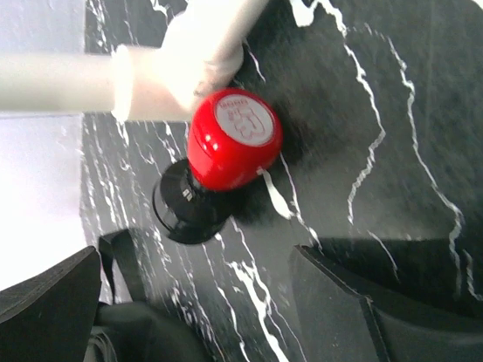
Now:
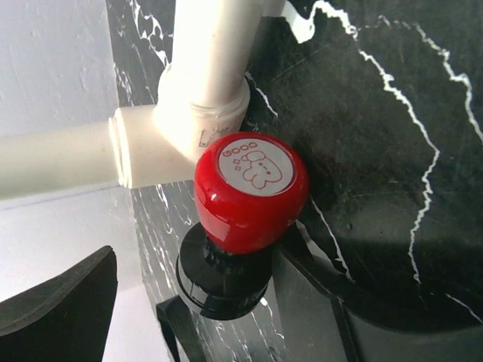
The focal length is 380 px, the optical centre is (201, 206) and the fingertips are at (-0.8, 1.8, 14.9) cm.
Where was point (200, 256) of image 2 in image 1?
[177, 188]
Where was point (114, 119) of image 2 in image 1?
[118, 56]
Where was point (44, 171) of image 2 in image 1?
[49, 92]
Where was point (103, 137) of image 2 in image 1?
[108, 70]
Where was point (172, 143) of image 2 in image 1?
[167, 86]
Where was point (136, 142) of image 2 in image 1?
[139, 80]
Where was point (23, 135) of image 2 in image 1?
[31, 56]
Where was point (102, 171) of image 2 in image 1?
[101, 101]
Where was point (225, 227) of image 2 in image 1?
[211, 166]
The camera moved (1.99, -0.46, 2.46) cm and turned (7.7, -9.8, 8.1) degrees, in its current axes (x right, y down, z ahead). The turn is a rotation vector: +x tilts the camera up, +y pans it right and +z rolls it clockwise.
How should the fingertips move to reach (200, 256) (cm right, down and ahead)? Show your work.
Same point in image 1: (177, 188)
Lens distortion: small
Corrected for the turn = (177, 188) rotated by (-7.7, 9.8, -8.1) degrees = (243, 238)
Shift in x = 243 - 200 = 43 px
Pixels from centre = 243 - 201 = 42 px
Depth = (focal length * move right - pixels from centre * move ahead) / shift = (380 * 1.99 - 42 * 2.46) / 43 = (756.2 - 103.32) / 43 = 652.88 / 43 = 15.2 cm
Right of the camera = (x - centre x) * depth / focal length = (200 - 201) * 15.2 / 380 = 0.0 cm
Down from the camera = (y - centre y) * depth / focal length = (256 - 206) * 15.2 / 380 = 2.0 cm
From the fingertips = (right, down, depth) - fingertips = (0.0, 2.0, 15.2) - (-0.8, 1.8, 14.9) = (0.8, 0.2, 0.3) cm
Would the fingertips close on that exact spot? yes
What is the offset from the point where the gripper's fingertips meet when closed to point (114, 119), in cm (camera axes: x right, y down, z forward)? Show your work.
Same point in image 1: (118, 56)
Lens distortion: small
Corrected for the turn = (118, 56) rotated by (-7.7, 9.8, -8.1) degrees = (171, 123)
Shift in x = 171 - 114 = 57 px
Pixels from centre = 171 - 201 = -30 px
Depth = (focal length * move right - pixels from centre * move ahead) / shift = (380 * 1.99 - (-30) * 2.46) / 57 = (756.2 - (-73.8)) / 57 = 830 / 57 = 14.6 cm
Right of the camera = (x - centre x) * depth / focal length = (114 - 201) * 14.6 / 380 = -3.3 cm
Down from the camera = (y - centre y) * depth / focal length = (119 - 206) * 14.6 / 380 = -3.3 cm
From the fingertips = (right, down, depth) - fingertips = (-3.3, -3.3, 14.6) - (-0.8, 1.8, 14.9) = (-2.5, -5.1, -0.3) cm
Would the fingertips close on that exact spot? no
